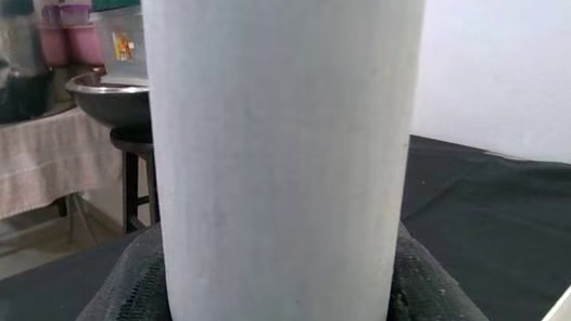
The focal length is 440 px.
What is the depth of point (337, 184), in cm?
5.2
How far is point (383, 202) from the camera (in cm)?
5.6
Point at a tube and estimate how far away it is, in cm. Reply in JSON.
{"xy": [280, 142], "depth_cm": 5.1}
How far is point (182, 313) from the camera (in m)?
0.062
